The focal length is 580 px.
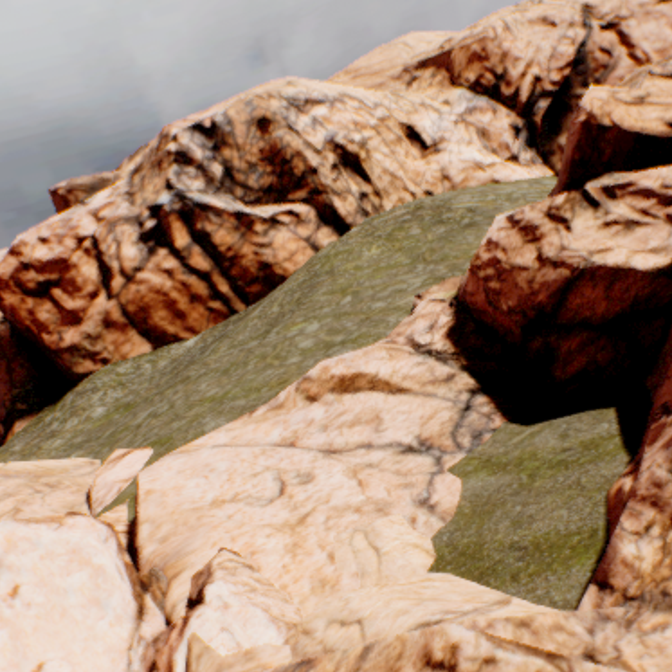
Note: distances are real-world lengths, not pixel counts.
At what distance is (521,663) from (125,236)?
41580mm

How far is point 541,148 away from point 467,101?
27.0ft

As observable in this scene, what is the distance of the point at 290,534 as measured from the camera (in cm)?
1064

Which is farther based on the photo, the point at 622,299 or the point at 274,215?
the point at 274,215

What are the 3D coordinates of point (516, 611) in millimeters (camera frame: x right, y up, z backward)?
(2253, -3444, -6648)

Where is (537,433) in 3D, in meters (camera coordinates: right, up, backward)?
(4.43, -2.16, -12.19)

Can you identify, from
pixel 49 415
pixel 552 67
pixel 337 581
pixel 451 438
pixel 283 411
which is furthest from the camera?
pixel 552 67

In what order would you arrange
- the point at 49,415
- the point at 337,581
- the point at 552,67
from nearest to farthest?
the point at 337,581
the point at 49,415
the point at 552,67

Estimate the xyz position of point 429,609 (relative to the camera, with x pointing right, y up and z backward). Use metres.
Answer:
(1.24, -3.62, -7.10)

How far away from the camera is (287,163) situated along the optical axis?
42548 millimetres

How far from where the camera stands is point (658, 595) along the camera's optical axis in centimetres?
564

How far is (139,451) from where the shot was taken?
19.3m

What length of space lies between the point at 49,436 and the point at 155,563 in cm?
2836

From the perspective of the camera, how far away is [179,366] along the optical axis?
3486 centimetres

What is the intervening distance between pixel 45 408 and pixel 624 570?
45.0m

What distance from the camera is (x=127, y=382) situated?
37564 mm

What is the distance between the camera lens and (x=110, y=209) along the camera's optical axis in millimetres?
44491

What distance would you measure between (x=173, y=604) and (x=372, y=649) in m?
4.19

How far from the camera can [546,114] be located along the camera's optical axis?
5577cm

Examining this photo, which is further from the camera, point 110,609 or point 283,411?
point 283,411

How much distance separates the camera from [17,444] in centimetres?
3779

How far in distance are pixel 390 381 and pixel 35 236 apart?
123 feet

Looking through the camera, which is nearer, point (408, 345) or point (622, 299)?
point (622, 299)
